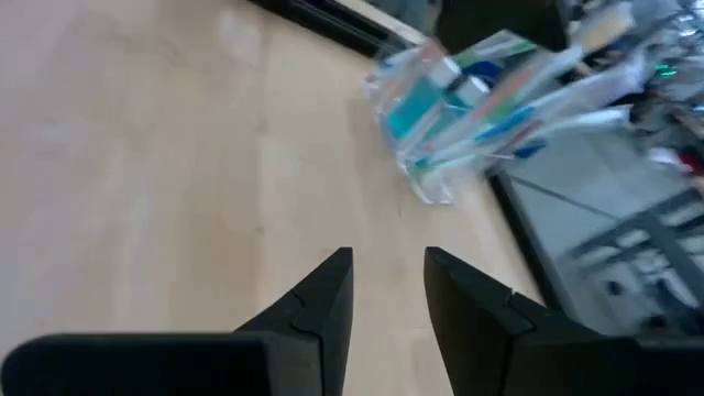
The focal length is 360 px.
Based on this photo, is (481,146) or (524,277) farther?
(524,277)

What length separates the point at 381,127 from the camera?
39.3 centimetres

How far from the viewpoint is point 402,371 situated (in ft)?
0.76

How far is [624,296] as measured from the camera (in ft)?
8.11

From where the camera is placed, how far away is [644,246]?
237.5 centimetres

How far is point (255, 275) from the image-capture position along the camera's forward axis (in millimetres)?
216

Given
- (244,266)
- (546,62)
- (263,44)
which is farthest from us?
(263,44)

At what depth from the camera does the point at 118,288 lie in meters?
0.17

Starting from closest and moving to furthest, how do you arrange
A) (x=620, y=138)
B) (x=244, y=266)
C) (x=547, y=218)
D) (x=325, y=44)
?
(x=244, y=266) < (x=325, y=44) < (x=547, y=218) < (x=620, y=138)

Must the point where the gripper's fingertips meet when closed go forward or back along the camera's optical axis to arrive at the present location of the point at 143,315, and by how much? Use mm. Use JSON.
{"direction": "forward", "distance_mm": 64}

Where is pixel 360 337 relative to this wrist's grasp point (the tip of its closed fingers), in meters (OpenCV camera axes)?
(-0.007, 0.070, 0.122)

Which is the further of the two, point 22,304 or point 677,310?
point 677,310

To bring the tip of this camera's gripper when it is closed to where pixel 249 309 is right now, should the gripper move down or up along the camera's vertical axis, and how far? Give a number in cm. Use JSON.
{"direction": "down", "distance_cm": 4.4}

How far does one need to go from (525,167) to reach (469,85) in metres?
2.83

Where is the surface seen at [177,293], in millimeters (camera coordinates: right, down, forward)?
(-93, 49, 187)

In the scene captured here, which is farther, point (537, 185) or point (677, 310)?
point (537, 185)

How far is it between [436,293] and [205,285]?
14.8 centimetres

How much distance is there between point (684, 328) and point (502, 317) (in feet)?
9.14

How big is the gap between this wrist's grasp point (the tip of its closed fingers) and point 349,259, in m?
0.02

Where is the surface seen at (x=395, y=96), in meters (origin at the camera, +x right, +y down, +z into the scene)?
(0.044, -0.112, 0.383)

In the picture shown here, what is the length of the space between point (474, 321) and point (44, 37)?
0.31 m

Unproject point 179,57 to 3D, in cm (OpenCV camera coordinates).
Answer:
(-14.2, -11.6, 28.8)

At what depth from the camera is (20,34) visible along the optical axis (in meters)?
0.22

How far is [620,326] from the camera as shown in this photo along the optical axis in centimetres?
220.5

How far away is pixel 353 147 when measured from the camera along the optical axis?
345mm

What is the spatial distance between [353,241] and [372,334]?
71mm

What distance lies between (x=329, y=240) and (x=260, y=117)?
121 mm
